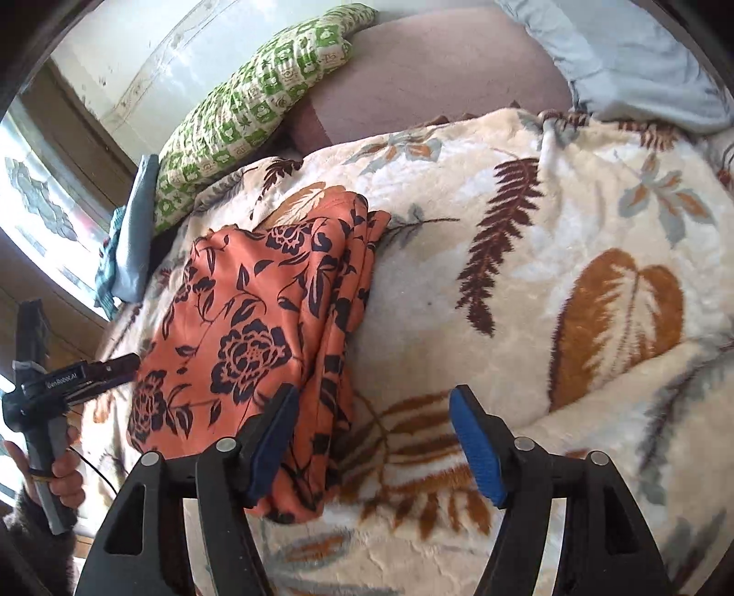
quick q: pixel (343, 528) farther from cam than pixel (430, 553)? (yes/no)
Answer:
yes
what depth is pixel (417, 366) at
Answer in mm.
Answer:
Somewhere near 192 mm.
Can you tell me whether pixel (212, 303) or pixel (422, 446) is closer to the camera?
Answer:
Pixel (422, 446).
